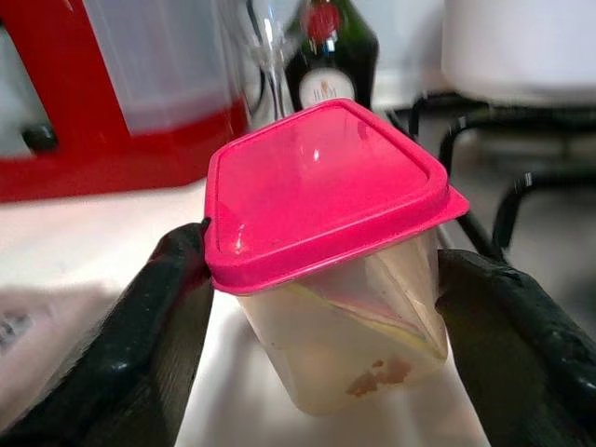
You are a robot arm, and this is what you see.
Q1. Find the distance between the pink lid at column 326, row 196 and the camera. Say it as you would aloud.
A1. Ten centimetres.

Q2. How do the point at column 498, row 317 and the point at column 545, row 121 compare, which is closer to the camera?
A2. The point at column 498, row 317.

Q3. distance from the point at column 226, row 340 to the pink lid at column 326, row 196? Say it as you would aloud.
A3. Nine centimetres.

